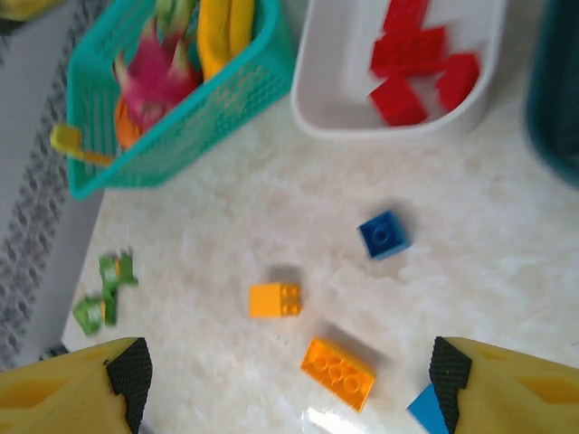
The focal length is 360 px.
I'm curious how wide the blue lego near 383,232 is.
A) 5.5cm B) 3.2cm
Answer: B) 3.2cm
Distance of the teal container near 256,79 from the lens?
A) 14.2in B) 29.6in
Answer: A) 14.2in
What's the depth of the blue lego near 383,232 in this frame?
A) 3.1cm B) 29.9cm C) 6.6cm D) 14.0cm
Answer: B) 29.9cm
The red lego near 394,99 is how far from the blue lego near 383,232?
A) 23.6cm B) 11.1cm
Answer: B) 11.1cm
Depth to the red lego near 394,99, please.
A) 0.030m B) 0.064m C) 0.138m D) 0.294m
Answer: D) 0.294m
